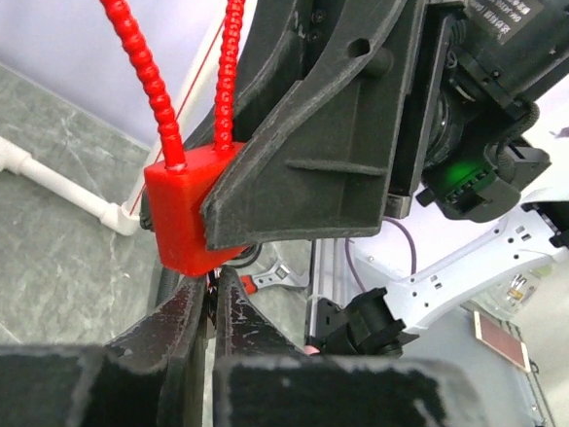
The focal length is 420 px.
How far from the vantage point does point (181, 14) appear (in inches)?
24.95

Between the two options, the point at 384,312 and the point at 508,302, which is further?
the point at 508,302

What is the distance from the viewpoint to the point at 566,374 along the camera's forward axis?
1507 millimetres

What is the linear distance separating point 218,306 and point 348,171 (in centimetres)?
7.0

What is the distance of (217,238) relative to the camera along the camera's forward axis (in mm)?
108

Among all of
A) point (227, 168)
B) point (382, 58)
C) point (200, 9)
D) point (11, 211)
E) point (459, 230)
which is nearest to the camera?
point (227, 168)

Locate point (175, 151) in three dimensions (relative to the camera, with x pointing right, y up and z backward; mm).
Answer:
(-29, 16, -108)

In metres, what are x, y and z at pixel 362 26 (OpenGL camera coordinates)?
(0.025, 0.061, -0.143)

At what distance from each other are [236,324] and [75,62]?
2.466 feet

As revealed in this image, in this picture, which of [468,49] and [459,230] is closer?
[468,49]

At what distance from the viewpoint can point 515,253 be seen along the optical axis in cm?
48.7

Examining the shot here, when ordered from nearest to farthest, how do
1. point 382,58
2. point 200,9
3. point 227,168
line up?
point 227,168
point 382,58
point 200,9

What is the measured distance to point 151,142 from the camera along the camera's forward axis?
0.771 metres

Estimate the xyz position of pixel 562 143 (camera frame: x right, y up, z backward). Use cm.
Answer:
(22.3, 5.6, -36.8)

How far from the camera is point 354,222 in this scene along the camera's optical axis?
15.7 centimetres

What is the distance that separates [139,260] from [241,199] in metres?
0.492

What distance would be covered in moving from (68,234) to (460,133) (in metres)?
0.473

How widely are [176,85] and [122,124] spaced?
140 mm

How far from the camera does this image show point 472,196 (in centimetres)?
27.1

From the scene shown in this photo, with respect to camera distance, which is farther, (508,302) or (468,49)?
(508,302)

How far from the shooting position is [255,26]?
0.547 feet

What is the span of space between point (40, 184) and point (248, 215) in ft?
1.740

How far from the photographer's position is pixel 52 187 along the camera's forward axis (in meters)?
0.538
